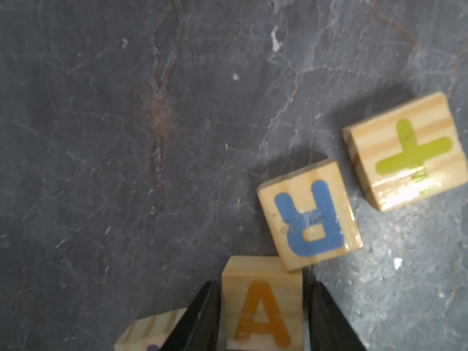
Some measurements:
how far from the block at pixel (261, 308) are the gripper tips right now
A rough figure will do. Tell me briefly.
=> The fingertips are 1 cm from the block at pixel (261, 308).
